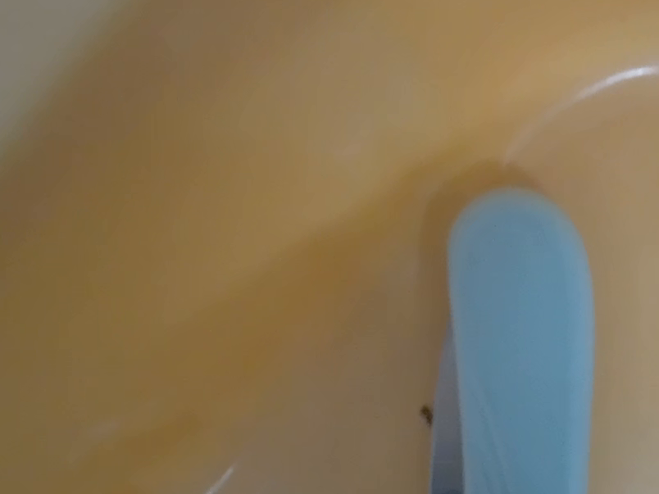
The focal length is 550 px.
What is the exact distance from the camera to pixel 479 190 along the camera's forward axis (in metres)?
0.084

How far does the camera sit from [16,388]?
0.102 meters

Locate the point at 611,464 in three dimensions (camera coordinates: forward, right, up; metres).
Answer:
(0.079, 0.045, -0.033)

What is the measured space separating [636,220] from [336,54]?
0.052m

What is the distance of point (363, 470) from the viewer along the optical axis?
8.9 centimetres

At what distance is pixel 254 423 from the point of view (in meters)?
0.092

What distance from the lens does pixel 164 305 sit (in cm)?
9.7

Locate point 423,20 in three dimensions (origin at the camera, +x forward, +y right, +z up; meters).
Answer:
(0.086, 0.015, 0.032)

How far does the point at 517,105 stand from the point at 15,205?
0.258 ft

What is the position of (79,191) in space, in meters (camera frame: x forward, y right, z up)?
(0.100, -0.036, 0.007)

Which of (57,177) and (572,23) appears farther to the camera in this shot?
(57,177)

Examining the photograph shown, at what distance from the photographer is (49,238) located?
101 millimetres

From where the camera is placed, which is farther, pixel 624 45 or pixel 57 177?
pixel 57 177

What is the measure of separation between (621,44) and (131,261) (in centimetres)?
8.2

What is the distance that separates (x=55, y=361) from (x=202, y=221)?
0.104 ft

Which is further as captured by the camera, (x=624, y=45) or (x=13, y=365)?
(x=13, y=365)

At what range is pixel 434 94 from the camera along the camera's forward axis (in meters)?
0.086

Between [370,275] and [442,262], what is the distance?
1.1cm

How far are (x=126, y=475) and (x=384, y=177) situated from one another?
61 millimetres

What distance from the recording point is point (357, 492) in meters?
0.089

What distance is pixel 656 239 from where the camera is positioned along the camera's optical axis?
7.7 centimetres
